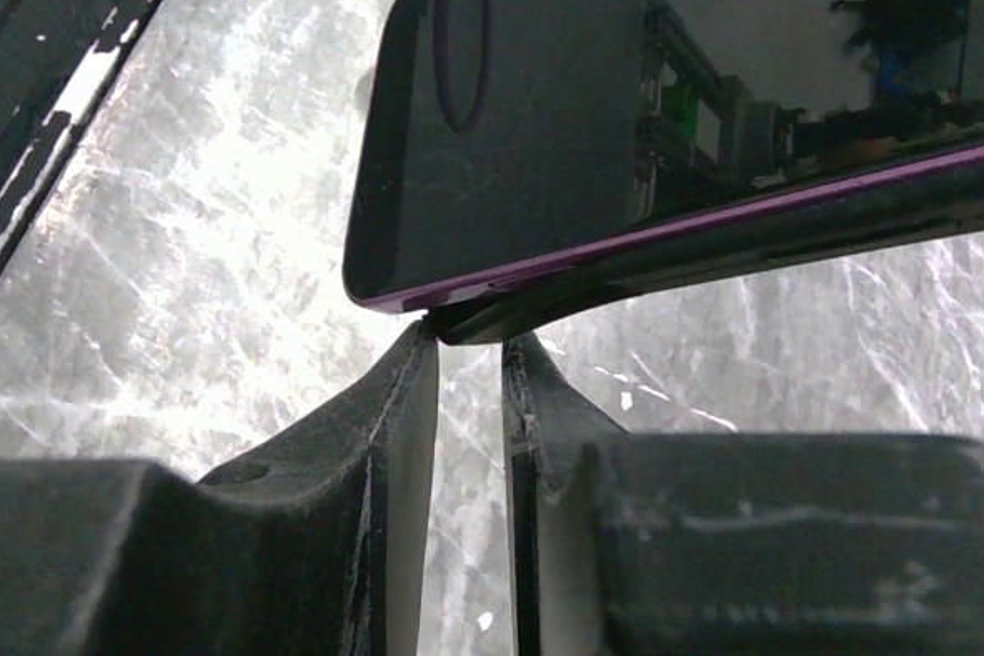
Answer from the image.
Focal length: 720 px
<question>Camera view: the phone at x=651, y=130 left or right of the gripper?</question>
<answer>right</answer>
